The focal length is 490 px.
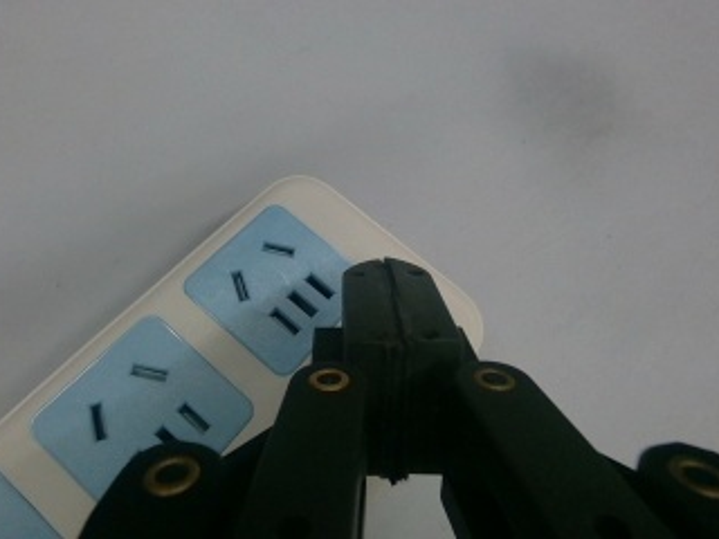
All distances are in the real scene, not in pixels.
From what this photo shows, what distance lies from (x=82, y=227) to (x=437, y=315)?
0.118 metres

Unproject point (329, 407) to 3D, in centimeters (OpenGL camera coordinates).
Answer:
(-0.4, -1.9, -6.6)

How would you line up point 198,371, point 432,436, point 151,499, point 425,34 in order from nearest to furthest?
point 151,499 → point 432,436 → point 198,371 → point 425,34

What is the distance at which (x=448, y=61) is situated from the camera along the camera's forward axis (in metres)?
0.206

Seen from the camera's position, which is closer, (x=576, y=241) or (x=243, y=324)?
(x=243, y=324)

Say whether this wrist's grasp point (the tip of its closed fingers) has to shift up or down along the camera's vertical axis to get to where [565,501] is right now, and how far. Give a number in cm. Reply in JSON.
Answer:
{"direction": "down", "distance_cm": 1.6}

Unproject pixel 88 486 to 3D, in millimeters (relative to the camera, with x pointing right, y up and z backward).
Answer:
(-54, -43, -94)

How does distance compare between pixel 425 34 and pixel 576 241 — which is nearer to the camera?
pixel 576 241

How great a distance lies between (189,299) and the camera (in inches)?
4.47

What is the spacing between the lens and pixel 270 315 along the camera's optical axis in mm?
116

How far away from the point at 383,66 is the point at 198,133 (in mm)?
80

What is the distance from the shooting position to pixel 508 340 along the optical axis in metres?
0.159

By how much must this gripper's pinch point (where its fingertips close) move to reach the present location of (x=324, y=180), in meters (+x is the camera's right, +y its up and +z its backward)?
(-0.017, 0.039, -0.057)

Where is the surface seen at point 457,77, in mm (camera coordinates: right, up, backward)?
(40, 79, -203)

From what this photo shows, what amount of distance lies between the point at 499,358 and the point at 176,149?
128 mm

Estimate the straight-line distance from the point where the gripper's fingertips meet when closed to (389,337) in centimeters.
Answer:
3.5

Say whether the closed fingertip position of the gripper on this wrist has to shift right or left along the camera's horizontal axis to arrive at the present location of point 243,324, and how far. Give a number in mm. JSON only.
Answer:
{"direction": "left", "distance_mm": 32}

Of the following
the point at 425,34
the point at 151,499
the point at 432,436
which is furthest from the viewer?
the point at 425,34

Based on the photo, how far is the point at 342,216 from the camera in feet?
0.431

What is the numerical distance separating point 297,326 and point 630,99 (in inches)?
7.44

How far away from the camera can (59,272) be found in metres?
0.140

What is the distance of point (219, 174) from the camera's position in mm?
163

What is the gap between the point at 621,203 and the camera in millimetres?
192

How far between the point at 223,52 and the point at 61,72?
2.28 inches

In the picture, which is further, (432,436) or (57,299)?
(57,299)

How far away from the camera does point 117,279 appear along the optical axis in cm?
14.2

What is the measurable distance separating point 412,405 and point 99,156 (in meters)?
0.136
